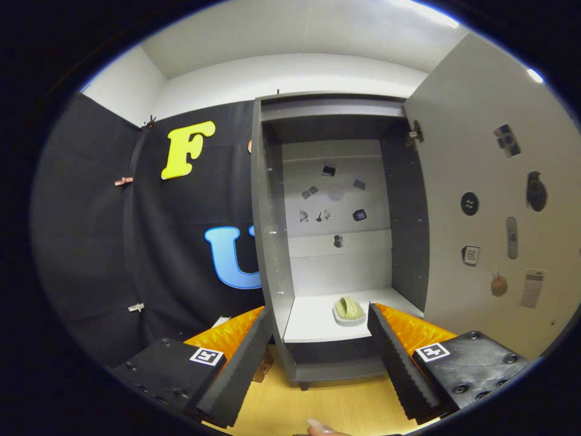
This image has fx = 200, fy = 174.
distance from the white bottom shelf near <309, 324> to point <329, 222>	366 millimetres.
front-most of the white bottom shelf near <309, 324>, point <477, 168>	Point <477, 168>.
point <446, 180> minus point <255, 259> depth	-436 millimetres.
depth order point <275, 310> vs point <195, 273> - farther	Point <195, 273>.
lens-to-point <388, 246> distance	607 millimetres.
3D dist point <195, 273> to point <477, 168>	898 millimetres.
